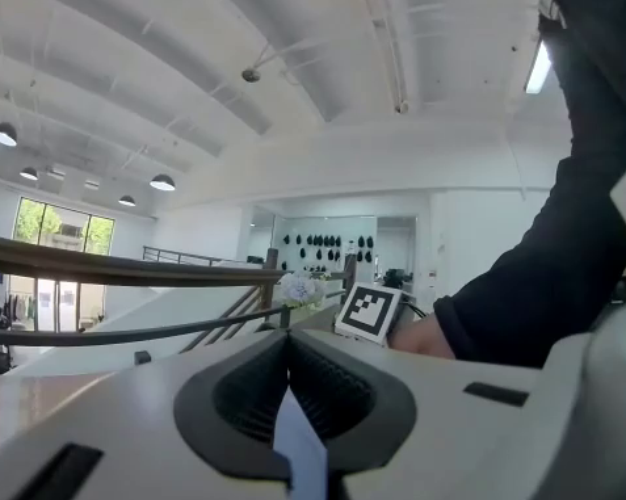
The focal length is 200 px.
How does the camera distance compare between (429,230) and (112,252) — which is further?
(112,252)

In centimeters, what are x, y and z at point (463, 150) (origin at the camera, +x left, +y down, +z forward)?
(-211.1, -130.8, 224.1)

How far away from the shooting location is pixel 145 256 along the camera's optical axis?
5686mm

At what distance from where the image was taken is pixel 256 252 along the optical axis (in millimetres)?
6257

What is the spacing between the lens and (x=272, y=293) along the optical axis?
338.0 centimetres

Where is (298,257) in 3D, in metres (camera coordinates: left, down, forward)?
(0.380, 0.213, 5.273)

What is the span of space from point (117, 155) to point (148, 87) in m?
2.966

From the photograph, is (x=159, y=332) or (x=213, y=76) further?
(x=213, y=76)

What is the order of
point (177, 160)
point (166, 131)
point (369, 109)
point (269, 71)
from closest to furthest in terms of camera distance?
1. point (269, 71)
2. point (369, 109)
3. point (166, 131)
4. point (177, 160)

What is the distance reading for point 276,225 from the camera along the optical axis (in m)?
5.451

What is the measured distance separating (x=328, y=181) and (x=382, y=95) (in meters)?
1.612

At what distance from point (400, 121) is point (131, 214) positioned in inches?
310.08

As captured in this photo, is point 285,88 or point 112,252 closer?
point 285,88

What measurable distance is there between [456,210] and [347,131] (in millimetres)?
2042

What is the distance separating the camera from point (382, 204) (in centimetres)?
426.6

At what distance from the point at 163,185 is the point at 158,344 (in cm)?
295.9

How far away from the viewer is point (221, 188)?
407.2cm

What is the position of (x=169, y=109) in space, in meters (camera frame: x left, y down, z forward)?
(2.687, -2.702, 2.675)

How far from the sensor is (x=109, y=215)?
448.6 centimetres

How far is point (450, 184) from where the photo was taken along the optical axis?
2305mm

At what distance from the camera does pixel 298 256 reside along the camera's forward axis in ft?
17.316

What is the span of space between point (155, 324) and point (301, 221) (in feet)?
13.811

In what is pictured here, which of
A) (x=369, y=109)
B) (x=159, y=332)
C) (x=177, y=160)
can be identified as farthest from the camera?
(x=177, y=160)
